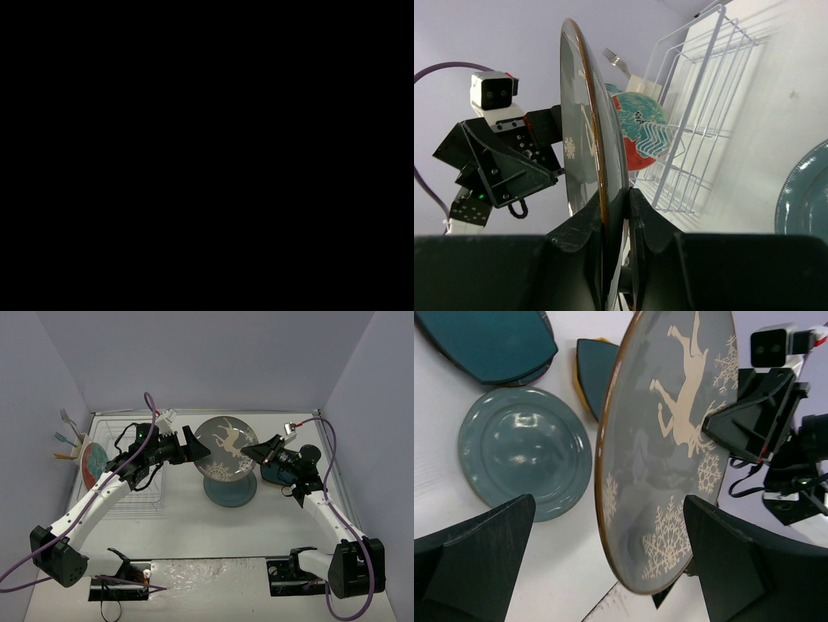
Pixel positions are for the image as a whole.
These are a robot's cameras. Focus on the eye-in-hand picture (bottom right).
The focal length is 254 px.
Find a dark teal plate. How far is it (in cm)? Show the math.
Location: (485, 340)
Edges: (437, 348), (557, 348)
Apparent span = 557 - 437 = 120 px
Actual span: about 18.2 cm
Distance = focal length * actual span / apparent span = 254 * 18.2 / 120 = 38.5 cm
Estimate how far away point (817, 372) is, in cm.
53.3
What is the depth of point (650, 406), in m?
0.15
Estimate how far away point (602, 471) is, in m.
0.11
